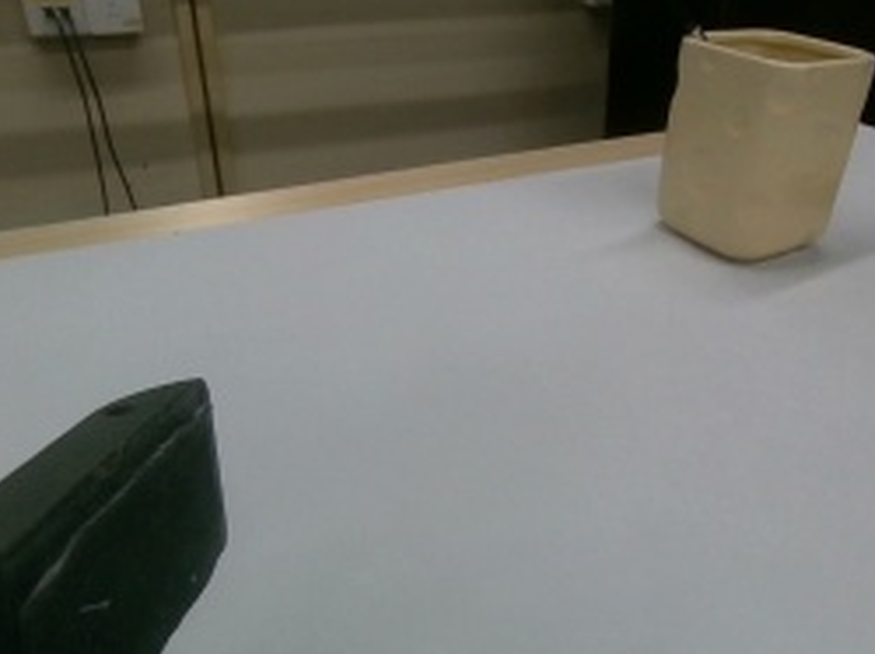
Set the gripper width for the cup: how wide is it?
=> My estimate is 0.096 meters.
